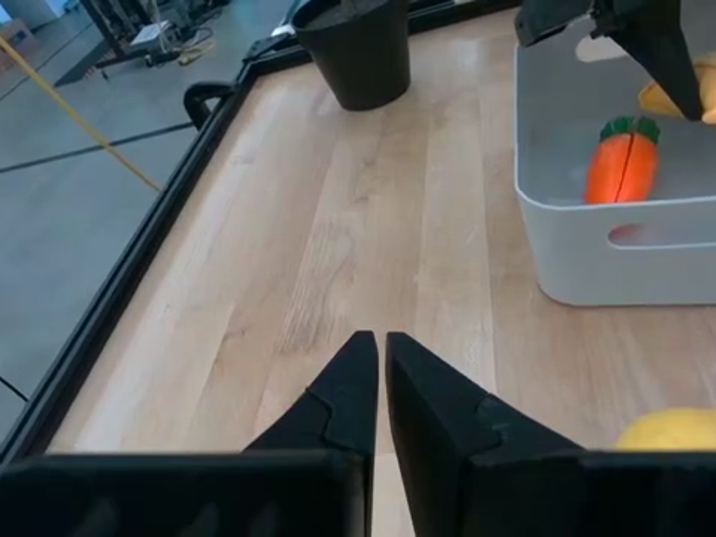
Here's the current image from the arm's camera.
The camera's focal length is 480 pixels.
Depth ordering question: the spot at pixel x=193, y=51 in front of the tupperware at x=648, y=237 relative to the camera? no
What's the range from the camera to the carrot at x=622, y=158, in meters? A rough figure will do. 0.29m
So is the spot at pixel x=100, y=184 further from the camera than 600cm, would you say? no
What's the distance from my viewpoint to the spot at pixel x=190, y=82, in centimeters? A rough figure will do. 327cm
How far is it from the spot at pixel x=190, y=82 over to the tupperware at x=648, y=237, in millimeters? 3529mm
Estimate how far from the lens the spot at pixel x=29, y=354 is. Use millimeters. 1807mm
